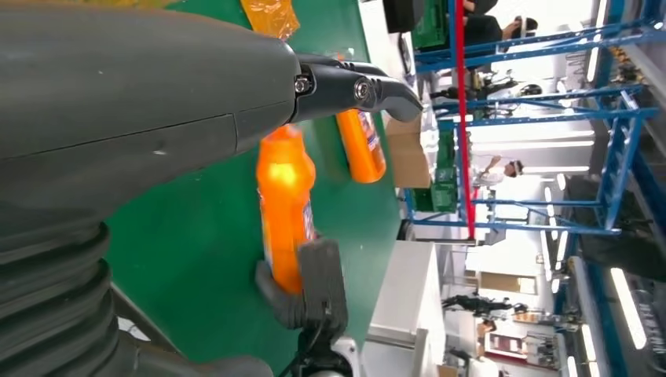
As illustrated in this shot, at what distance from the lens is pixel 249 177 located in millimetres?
500

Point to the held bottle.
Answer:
(284, 207)
